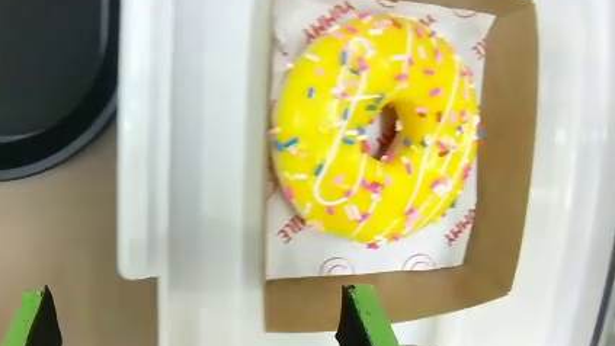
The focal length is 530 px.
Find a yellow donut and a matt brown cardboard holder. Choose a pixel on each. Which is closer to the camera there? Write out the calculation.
Yellow donut: at (374, 63), depth ≈ 18.7 cm
Matt brown cardboard holder: at (304, 304), depth ≈ 21.3 cm
Compare the depths: 18.7 < 21.3
Closer to the camera: yellow donut
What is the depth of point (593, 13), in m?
0.264
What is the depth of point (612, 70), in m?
0.268
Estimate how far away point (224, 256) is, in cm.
21.7
